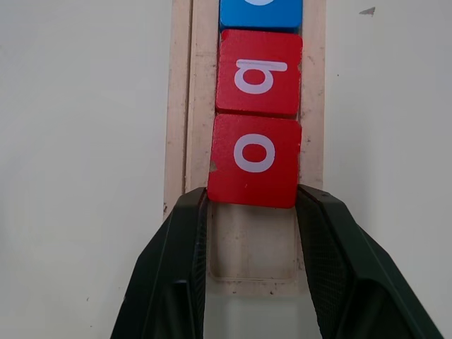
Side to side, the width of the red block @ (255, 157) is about three centimetres.
